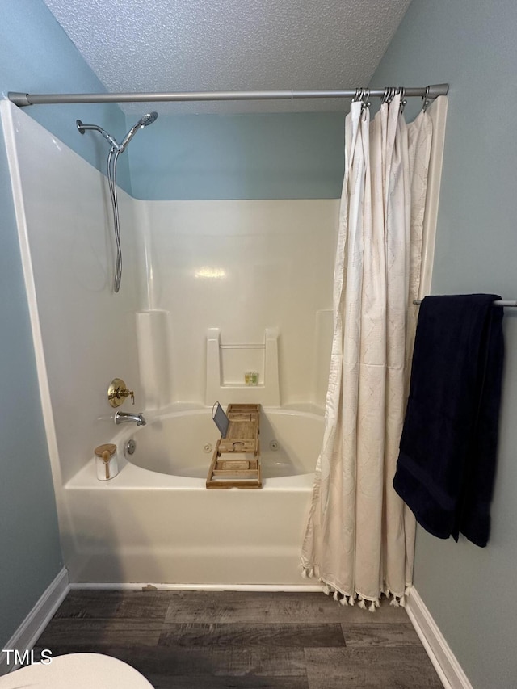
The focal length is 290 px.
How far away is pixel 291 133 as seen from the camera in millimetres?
1901

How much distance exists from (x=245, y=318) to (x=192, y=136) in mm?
1228

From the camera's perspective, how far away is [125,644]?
1.06 meters

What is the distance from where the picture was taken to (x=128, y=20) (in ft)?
4.03

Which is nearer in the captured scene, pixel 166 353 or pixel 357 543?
pixel 357 543

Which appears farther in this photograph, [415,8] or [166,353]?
[166,353]

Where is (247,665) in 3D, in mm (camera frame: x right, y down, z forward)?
(-37, 1093, 998)

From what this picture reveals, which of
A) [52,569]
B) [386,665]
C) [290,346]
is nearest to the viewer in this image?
[386,665]

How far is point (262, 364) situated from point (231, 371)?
0.73 ft

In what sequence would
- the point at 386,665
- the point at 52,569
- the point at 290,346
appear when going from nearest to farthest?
the point at 386,665, the point at 52,569, the point at 290,346

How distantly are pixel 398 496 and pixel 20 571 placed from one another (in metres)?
1.38

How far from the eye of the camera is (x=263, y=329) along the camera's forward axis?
2.07 metres

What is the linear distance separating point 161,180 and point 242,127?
632 mm

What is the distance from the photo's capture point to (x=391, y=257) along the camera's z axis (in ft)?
3.31

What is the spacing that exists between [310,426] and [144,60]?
2177 millimetres

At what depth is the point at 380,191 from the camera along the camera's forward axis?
0.99m

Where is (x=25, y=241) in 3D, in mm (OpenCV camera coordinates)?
(-827, -364, 1040)

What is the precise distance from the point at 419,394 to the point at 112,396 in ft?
4.69

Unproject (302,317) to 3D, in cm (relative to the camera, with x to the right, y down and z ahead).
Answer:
(31, -19, 205)

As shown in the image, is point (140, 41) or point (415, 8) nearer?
point (415, 8)

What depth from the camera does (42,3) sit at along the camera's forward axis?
1.15 m

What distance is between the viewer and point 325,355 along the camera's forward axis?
1.96 metres

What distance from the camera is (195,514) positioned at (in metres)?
1.20
